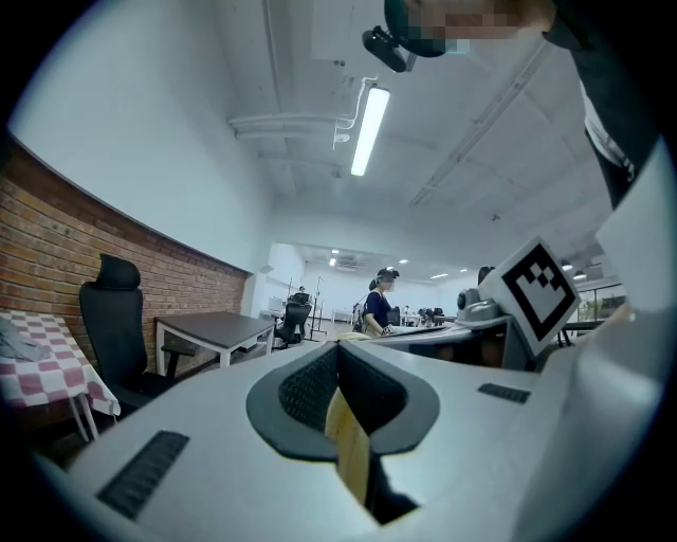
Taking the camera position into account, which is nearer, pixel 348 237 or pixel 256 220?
pixel 256 220

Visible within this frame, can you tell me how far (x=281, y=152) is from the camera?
190.9 centimetres

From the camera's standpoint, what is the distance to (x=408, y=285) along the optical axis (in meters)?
4.93

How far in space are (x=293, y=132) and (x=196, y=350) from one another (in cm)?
256.2

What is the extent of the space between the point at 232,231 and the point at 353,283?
14.025ft

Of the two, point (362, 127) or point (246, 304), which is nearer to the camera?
point (362, 127)

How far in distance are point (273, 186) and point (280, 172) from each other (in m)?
0.45

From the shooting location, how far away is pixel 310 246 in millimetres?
2824

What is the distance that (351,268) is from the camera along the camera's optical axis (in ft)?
18.02

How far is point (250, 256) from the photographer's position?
7.489 feet

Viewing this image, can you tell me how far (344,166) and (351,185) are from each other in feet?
2.85

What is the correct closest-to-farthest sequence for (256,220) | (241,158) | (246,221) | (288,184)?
(241,158) → (246,221) → (256,220) → (288,184)

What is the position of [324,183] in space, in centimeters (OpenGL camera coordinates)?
(-21.3, 154.3, -277.2)

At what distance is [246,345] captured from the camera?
7.533 ft

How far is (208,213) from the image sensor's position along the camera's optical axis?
4.151ft

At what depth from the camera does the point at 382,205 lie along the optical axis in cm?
302.3

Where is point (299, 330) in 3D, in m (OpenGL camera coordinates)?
(-0.593, -1.069, -2.505)
